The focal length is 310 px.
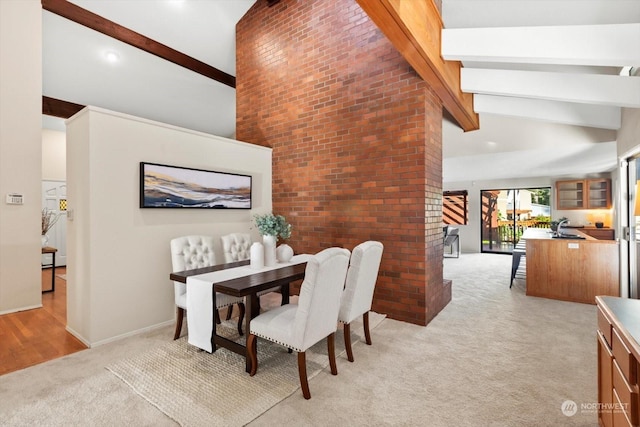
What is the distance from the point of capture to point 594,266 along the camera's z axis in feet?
13.6

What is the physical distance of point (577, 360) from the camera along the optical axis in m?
2.50

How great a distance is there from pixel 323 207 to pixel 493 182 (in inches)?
283

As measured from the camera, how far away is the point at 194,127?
732 cm

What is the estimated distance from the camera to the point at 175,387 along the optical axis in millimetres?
2117

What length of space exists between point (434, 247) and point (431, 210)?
0.44 metres

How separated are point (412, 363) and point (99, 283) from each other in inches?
111

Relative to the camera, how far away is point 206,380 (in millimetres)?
2209

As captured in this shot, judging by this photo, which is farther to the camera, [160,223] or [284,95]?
[284,95]

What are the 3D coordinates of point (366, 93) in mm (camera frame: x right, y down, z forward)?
(554, -1429, 3695)

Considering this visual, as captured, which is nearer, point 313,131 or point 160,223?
point 160,223

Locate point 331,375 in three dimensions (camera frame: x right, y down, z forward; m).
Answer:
(0.08, 1.20, 2.29)

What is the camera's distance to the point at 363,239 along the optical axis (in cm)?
375

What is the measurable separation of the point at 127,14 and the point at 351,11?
124 inches

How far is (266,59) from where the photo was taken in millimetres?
4777

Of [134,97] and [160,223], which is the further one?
[134,97]

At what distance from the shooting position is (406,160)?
3414 mm

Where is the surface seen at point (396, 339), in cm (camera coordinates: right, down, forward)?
(73, 120, 295)

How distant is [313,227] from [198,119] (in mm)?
4575

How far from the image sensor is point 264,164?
14.8 ft

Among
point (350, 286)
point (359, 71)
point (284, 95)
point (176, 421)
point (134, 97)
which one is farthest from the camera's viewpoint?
point (134, 97)

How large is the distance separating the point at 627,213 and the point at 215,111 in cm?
732

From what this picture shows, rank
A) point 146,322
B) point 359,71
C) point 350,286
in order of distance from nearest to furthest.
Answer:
1. point 350,286
2. point 146,322
3. point 359,71
